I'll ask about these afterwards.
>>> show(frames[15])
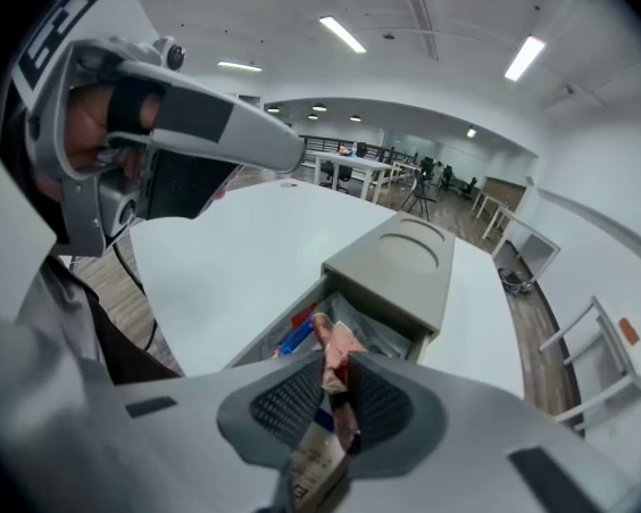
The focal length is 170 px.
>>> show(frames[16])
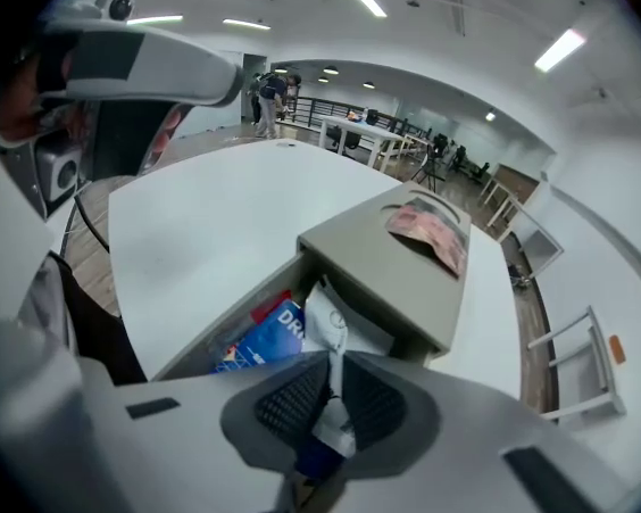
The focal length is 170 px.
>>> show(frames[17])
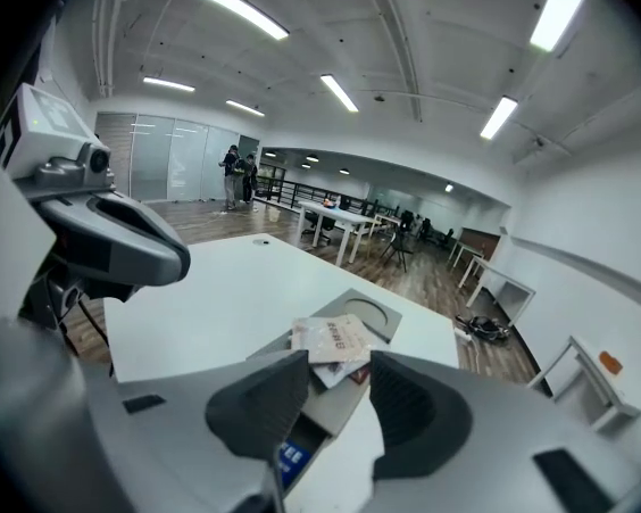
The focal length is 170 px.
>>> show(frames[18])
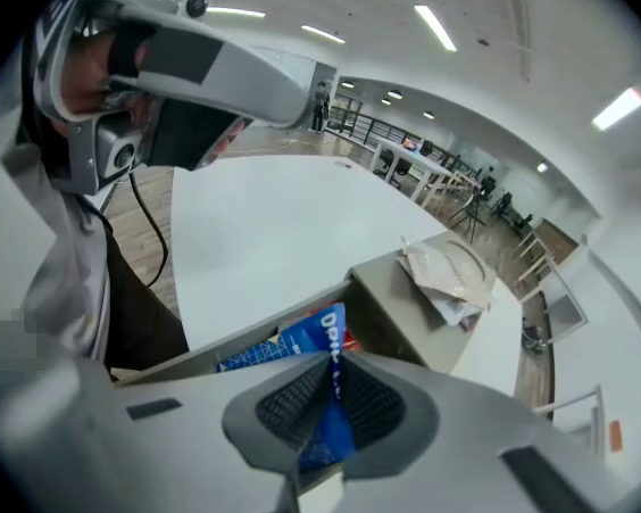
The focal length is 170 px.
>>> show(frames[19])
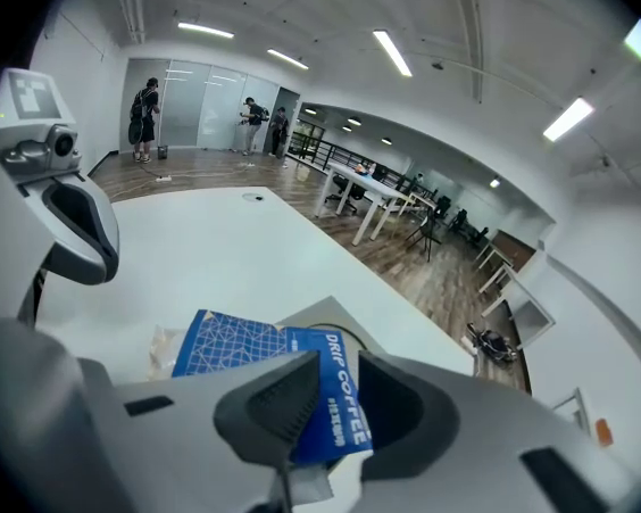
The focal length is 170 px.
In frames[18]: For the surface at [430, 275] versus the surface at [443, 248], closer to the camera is the surface at [430, 275].
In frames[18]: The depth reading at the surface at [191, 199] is 27.4 cm.
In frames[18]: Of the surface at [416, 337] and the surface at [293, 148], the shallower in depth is the surface at [416, 337].
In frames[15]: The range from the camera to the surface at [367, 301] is 14.5 cm.
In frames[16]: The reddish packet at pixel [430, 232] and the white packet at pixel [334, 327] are 10.9 cm apart.
